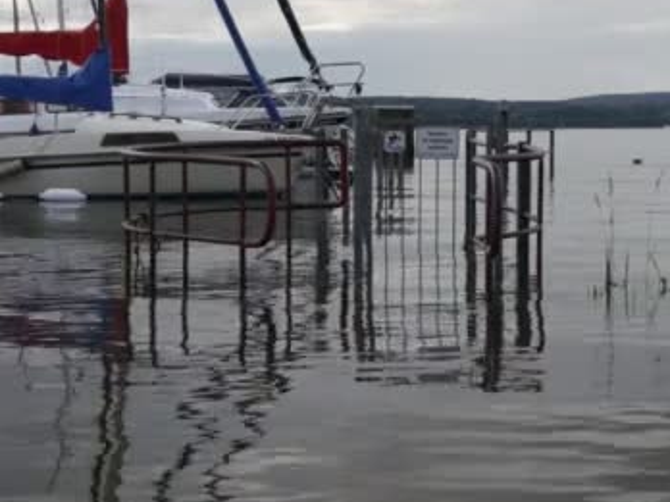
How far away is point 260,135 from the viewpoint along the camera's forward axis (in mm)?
29444

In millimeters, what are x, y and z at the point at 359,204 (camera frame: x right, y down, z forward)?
(258, -495, 15318)

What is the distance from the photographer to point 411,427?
8223 millimetres

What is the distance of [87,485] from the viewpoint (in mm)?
6886

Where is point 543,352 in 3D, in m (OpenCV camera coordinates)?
(1.61, 0.79, 11.03)

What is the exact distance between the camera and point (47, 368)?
1028 cm

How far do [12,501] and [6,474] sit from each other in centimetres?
53

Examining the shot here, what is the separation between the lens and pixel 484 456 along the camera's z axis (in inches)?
296

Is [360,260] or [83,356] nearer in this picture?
[83,356]

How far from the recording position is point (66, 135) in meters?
31.4

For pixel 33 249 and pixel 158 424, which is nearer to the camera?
pixel 158 424

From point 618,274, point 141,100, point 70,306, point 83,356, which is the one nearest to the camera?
point 83,356

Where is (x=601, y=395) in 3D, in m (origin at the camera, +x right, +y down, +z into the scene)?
(1.74, 0.94, 9.33)

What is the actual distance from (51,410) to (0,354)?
7.76 ft

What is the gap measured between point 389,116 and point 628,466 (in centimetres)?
3431

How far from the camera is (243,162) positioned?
517 inches

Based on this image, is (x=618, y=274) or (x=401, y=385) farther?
(x=618, y=274)

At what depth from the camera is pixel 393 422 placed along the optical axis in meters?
8.37

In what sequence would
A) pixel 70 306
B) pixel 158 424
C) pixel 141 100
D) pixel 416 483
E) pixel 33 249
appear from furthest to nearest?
pixel 141 100, pixel 33 249, pixel 70 306, pixel 158 424, pixel 416 483

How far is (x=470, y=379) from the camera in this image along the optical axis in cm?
982

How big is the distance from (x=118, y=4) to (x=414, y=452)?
24710mm

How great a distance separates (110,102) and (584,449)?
76.7 feet

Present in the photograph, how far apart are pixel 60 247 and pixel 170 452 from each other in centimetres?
1386
